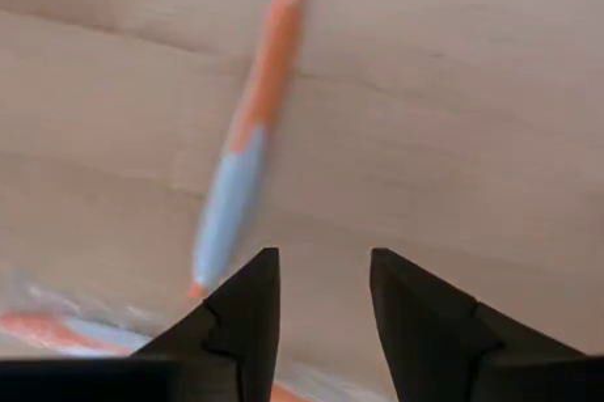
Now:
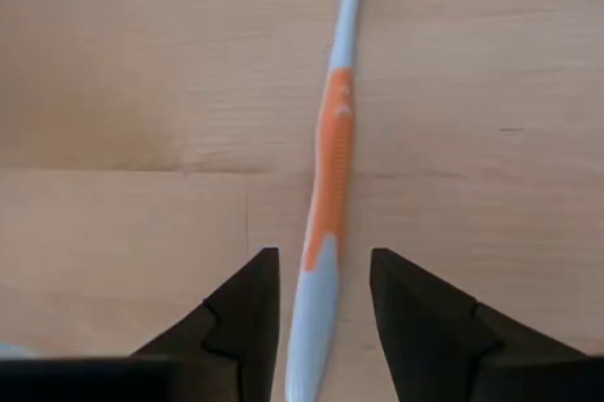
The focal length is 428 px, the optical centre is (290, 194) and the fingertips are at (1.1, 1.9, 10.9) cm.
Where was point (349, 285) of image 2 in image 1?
[273, 173]
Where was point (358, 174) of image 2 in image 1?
[296, 71]
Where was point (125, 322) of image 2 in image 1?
[38, 185]
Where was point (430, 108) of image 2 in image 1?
[373, 21]
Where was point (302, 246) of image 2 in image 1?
[228, 128]
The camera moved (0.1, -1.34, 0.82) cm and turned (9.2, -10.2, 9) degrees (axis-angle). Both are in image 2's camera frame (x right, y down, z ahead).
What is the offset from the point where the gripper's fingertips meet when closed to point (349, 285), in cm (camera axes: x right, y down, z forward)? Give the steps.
Same point in image 1: (273, 173)
Lens distortion: small
Without the rotation = (273, 173) rotated by (-9.2, 10.2, -9) degrees = (352, 239)
Shift in y = 239 - 285 = -46 px
Pixels from centre = 239 - 194 = 45 px
Depth = (focal length · move down - pixels from centre · move ahead) / shift = (428 · (-1.34) - 45 · 0.82) / (-46) = (-573.52 - 36.9) / (-46) = -610.42 / (-46) = 13.3 cm
Right of the camera = (x - centre x) · depth / focal length = (349 - 290) · 13.3 / 428 = 1.8 cm
Down from the camera = (y - centre y) · depth / focal length = (285 - 194) · 13.3 / 428 = 2.8 cm
Offset = (right, down, depth) - fingertips = (1.8, 2.8, 13.3) - (1.1, 1.9, 10.9) = (0.7, 0.9, 2.4) cm
If I closed now, would that point be between the fingertips? no
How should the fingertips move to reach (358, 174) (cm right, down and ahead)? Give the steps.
Same point in image 1: (296, 71)
Lens distortion: small
Without the rotation = (296, 71) rotated by (-9.2, 10.2, -9) degrees = (358, 136)
Shift in y = 136 - 174 = -38 px
Pixels from centre = 136 - 194 = -58 px
Depth = (focal length · move down - pixels from centre · move ahead) / shift = (428 · (-1.34) - (-58) · 0.82) / (-38) = (-573.52 - (-47.56)) / (-38) = -525.96 / (-38) = 13.8 cm
Right of the camera = (x - centre x) · depth / focal length = (358 - 290) · 13.8 / 428 = 2.2 cm
Down from the camera = (y - centre y) · depth / focal length = (174 - 194) · 13.8 / 428 = -0.6 cm
Offset = (right, down, depth) - fingertips = (2.2, -0.6, 13.8) - (1.1, 1.9, 10.9) = (1.1, -2.5, 2.9) cm
If I closed now, would that point be between the fingertips? no
